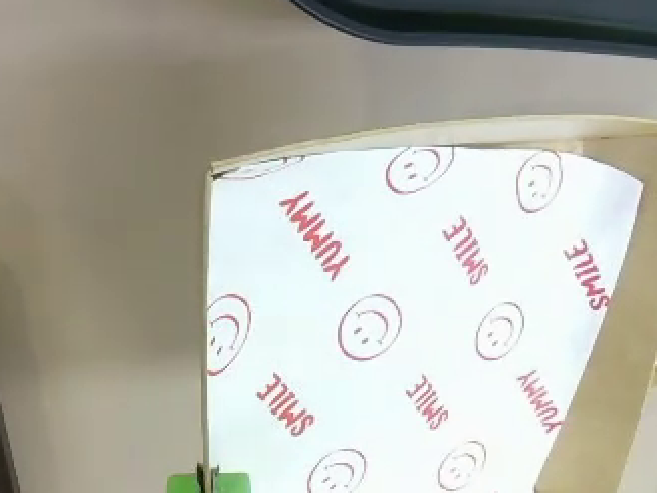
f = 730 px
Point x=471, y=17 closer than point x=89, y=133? Yep.
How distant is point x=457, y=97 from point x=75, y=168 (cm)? Point x=75, y=168 and point x=457, y=97 sit about 20.7 cm from each other.
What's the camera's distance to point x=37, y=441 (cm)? Relative to the camera, point x=37, y=441 sits at a depth of 36.1 cm.
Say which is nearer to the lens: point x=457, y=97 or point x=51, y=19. Depth-wise, of point x=457, y=97 and point x=51, y=19, the nearer is point x=51, y=19.
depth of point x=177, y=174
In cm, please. Relative to the camera, point x=177, y=174 sits at a depth of 36.0 cm.
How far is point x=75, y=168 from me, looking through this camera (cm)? Seen from the camera, point x=75, y=168 lies at a depth of 34.6 cm.
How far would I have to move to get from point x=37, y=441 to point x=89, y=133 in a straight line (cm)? As the crow flies, point x=37, y=441 to point x=89, y=133 is 16.8 cm.
